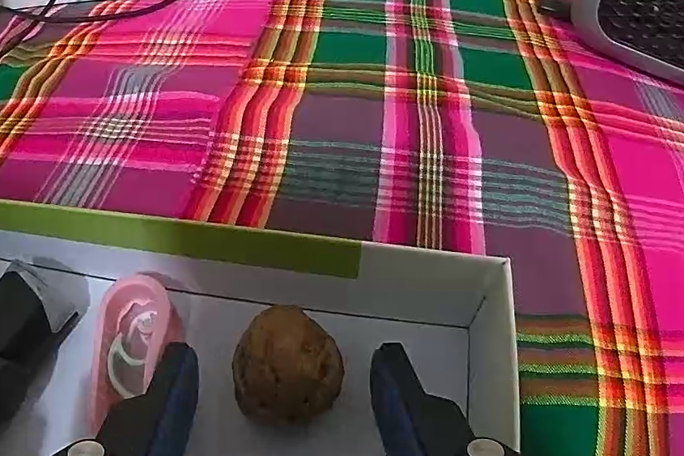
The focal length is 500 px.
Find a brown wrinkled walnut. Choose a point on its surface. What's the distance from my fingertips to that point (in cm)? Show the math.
Where the fingertips would meet: pixel (283, 369), depth ≈ 12.9 cm
Brown wrinkled walnut: pixel (290, 369), depth ≈ 11.0 cm
Forward = object depth - fingertip depth = 11.0 - 12.9 = -1.9 cm
Right of the fingertips ≈ 0.1 cm
Down from the fingertips ≈ -0.5 cm
Distance = √(forward² + right² + down²) = √((-1.9)² + 0.1² + (-0.5)²) = 2.0 cm
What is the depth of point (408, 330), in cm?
13.9
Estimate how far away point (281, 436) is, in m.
0.124
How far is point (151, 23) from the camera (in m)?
0.273
